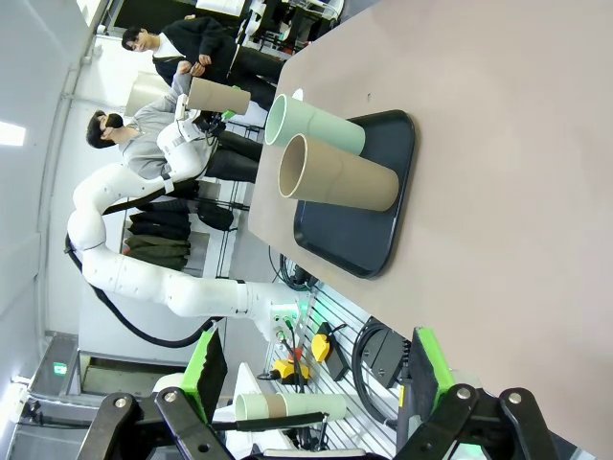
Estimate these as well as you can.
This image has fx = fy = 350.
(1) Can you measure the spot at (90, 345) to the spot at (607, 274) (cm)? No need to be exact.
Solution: I'd say 490 cm.
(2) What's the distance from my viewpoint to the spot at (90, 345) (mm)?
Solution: 3787 mm or so.
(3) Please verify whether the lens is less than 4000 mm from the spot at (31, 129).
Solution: Yes
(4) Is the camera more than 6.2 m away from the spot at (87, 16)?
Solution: No
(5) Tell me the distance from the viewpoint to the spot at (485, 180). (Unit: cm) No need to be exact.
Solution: I'd say 36 cm.
